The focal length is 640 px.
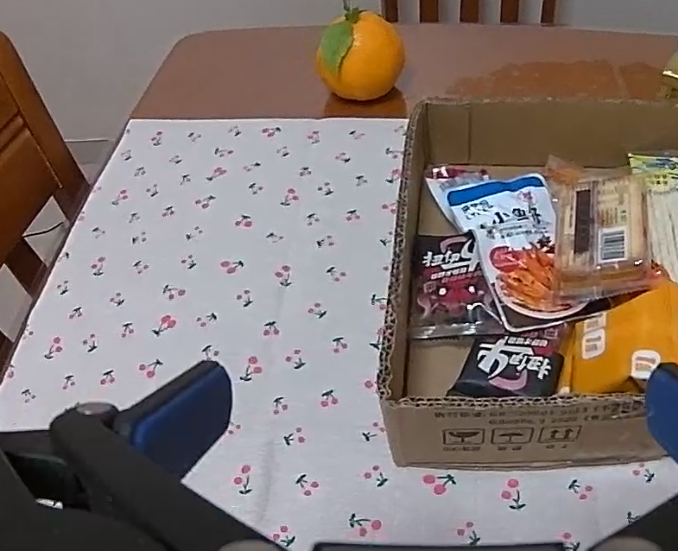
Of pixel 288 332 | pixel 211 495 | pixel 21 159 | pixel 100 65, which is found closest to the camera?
pixel 211 495

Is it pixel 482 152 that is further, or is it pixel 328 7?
pixel 328 7

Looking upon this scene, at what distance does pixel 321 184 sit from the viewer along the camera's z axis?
509 mm

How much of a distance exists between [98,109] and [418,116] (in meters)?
1.474

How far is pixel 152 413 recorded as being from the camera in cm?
11.1

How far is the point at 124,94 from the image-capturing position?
5.313 feet

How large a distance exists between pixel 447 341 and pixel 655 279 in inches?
5.12

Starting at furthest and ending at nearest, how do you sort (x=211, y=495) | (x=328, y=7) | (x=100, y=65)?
(x=100, y=65) → (x=328, y=7) → (x=211, y=495)

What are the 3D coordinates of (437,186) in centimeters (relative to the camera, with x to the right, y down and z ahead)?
(7.0, -6.4, 45.4)

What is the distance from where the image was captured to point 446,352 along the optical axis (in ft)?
1.245

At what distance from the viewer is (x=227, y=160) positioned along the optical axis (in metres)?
0.544

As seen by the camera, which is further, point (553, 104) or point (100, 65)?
point (100, 65)

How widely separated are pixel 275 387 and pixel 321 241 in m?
0.123

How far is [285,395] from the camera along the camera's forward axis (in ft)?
1.282

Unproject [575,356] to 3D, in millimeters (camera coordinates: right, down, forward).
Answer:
(132, 47, 343)

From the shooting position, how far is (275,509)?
34.5 centimetres

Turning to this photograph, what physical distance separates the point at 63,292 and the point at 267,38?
0.374m

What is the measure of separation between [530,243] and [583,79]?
283 mm

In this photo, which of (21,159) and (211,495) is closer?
(211,495)

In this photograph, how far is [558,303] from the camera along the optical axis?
0.367 meters

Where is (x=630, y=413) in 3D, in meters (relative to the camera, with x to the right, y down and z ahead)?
(0.139, 0.070, 0.285)

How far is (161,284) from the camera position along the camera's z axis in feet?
1.509

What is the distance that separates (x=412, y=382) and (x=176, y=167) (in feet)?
0.973
